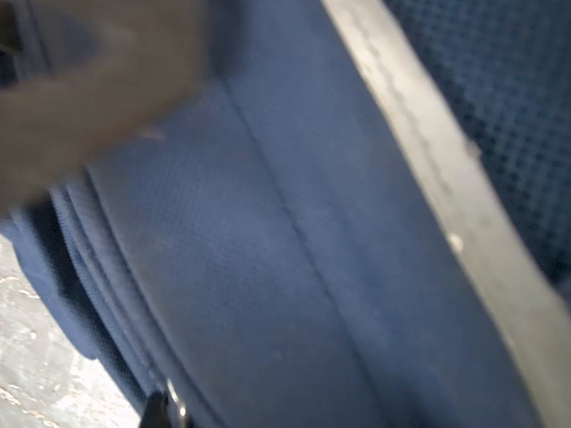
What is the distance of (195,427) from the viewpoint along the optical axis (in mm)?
77

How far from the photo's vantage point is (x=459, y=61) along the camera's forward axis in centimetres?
6.4

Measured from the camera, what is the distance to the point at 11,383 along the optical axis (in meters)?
0.18

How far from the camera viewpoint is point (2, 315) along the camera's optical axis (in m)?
0.18

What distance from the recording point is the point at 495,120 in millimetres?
66

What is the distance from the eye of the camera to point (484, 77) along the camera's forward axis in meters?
0.07

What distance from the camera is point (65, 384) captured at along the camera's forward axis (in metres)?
0.18

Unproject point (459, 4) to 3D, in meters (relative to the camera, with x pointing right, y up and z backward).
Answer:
(0.025, 0.030, -0.065)

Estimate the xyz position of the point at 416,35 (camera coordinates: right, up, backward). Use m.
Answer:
(0.019, 0.026, -0.064)

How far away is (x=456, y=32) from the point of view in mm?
64

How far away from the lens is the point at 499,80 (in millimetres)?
65
